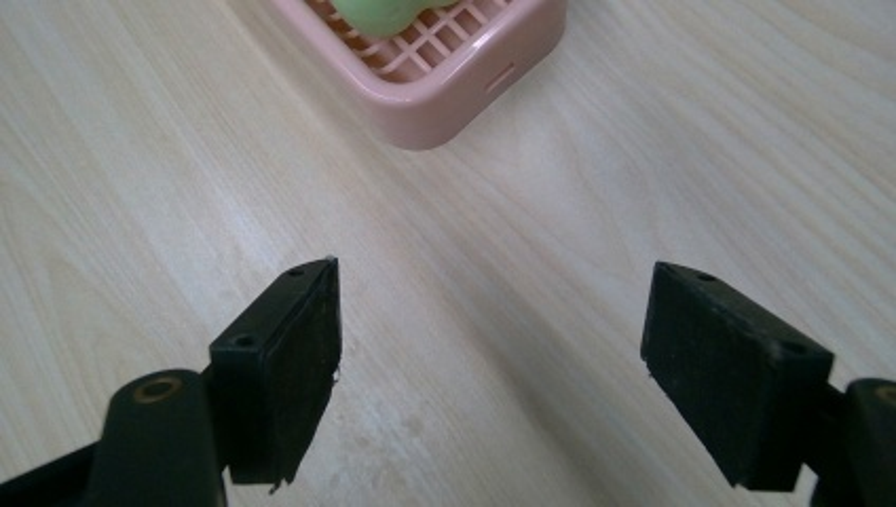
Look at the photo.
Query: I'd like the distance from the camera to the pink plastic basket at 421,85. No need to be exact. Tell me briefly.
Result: The pink plastic basket at 421,85 lies at roughly 5in from the camera.
